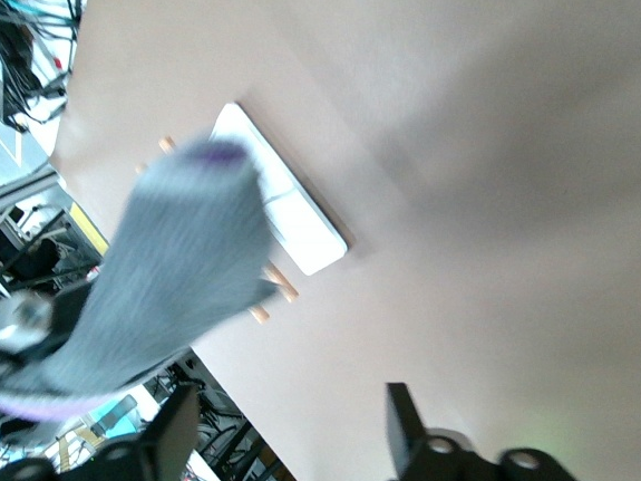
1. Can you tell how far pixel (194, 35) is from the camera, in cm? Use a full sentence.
Pixel (194, 35) sits 53.0 cm from the camera.
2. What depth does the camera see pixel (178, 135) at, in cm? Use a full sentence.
Measured from the camera, pixel (178, 135) is 66.1 cm away.
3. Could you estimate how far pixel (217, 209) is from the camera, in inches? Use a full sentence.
The range from the camera to pixel (217, 209) is 7.0 in.
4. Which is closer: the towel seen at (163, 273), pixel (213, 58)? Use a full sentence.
Between the towel seen at (163, 273) and pixel (213, 58), the one more in the foreground is the towel seen at (163, 273).
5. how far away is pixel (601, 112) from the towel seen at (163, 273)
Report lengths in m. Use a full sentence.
The distance of the towel seen at (163, 273) from pixel (601, 112) is about 0.320 m.
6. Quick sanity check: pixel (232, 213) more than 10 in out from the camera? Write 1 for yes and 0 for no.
0
